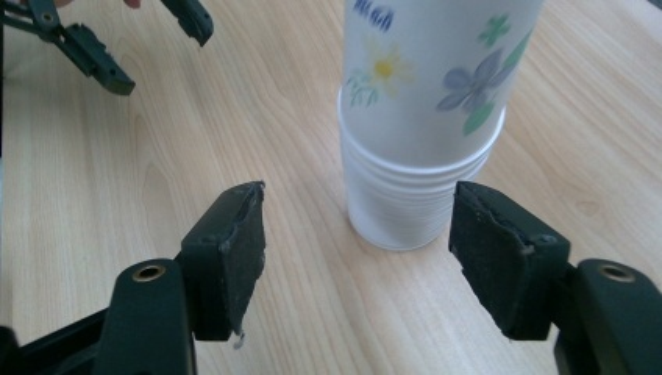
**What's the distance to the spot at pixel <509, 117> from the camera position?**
273mm

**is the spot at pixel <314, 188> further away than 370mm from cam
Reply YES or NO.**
NO

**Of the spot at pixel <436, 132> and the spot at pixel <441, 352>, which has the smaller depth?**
the spot at pixel <436, 132>

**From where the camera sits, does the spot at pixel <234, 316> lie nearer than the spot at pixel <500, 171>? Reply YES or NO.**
YES

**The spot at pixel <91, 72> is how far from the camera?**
189mm

